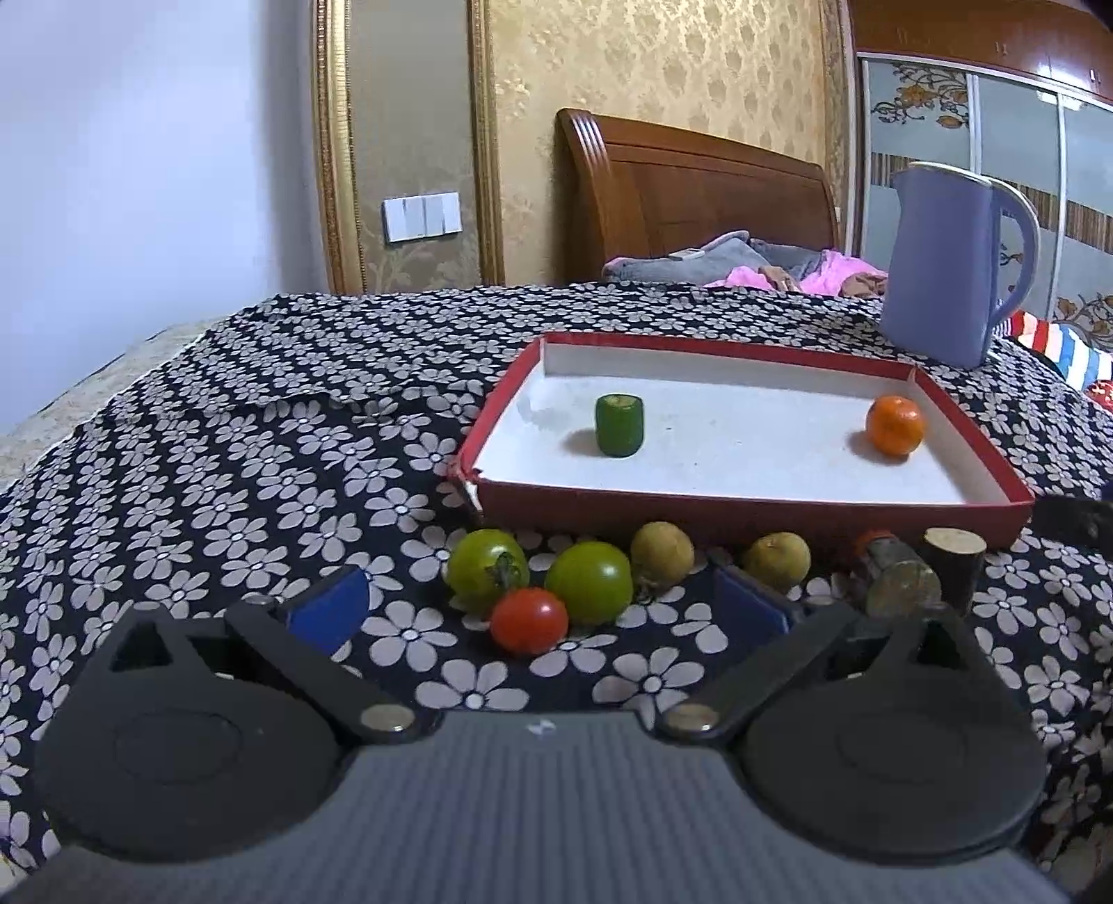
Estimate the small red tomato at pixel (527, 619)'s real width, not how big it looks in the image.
28 mm
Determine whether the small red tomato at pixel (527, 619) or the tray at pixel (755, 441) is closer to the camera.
the small red tomato
